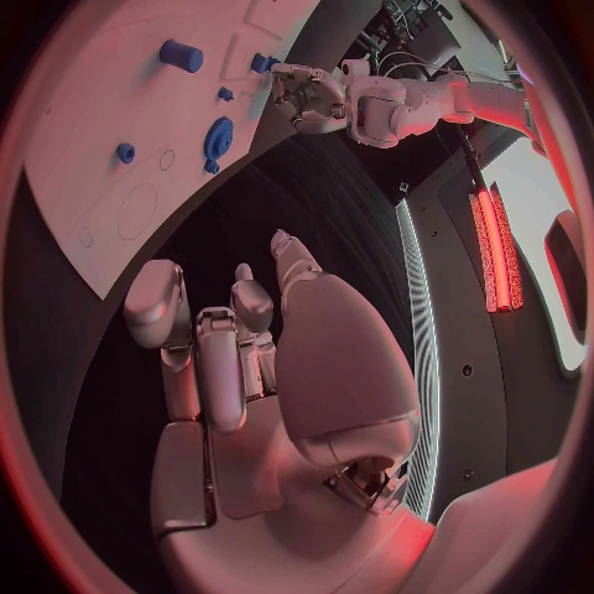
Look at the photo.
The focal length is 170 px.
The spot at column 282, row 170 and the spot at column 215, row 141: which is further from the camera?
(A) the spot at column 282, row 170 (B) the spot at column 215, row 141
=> A
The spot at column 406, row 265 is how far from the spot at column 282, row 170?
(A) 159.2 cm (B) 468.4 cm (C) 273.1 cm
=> A
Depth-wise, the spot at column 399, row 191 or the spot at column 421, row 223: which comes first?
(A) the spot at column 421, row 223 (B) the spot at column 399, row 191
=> A
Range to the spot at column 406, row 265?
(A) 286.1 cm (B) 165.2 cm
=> B
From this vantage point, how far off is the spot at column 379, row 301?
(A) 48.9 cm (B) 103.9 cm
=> B
